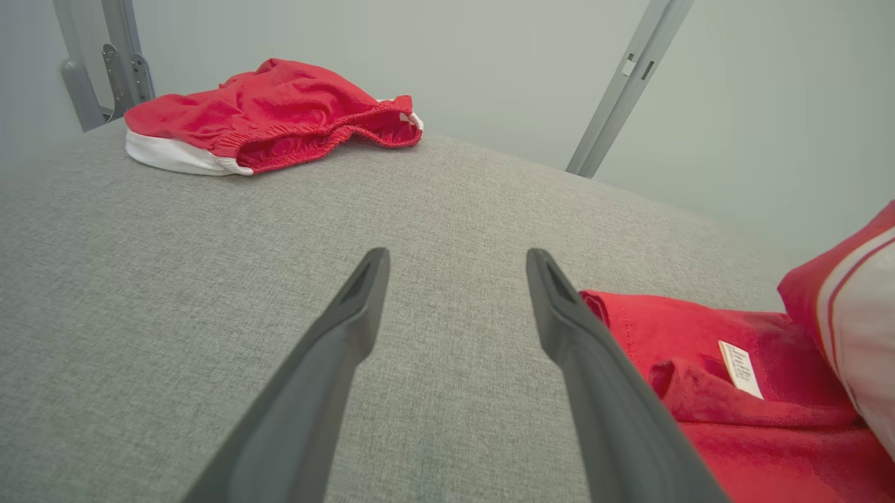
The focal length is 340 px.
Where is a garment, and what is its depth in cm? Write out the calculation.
Position in the image: (262, 124)
Edge pixels: (126, 140), (371, 97)
Span in pixels = √((371 - 126)² + (140 - 97)²) = 249 px
Real span ≈ 20.2 cm
Distance = focal length · real span / span in pixels = 340 · 20.2 / 249 = 27.6 cm
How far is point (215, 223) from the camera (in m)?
0.21
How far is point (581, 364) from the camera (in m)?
0.07
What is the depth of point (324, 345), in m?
0.07
